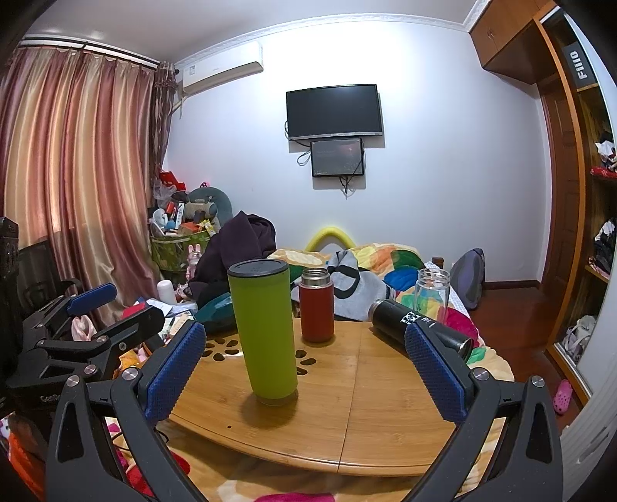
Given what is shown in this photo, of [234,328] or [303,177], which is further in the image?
[303,177]

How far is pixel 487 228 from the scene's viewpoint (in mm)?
1585

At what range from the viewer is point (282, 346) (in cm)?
24.4

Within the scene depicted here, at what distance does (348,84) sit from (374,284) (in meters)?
1.707

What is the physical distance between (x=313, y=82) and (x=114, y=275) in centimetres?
223.5

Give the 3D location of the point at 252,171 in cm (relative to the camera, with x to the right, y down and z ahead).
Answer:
(-43.8, -73.2, 194.4)

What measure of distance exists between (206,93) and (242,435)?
258.1 centimetres

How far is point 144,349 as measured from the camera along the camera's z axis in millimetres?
662

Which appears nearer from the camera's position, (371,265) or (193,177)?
(371,265)

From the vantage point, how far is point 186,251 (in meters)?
1.740

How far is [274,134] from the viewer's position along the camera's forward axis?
5.931 feet

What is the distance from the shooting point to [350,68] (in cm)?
148.6

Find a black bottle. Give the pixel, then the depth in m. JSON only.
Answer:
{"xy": [396, 316], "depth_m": 0.375}

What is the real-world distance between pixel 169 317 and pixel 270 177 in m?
1.446

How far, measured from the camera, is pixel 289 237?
80.61 inches

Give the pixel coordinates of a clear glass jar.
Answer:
(432, 294)

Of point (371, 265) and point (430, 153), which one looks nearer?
point (371, 265)

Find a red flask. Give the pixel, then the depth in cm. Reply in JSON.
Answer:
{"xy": [316, 305], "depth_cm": 39.3}

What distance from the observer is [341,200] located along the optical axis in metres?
1.851

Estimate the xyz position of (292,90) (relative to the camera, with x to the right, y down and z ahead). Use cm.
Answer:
(-9.5, -139.6, 165.4)
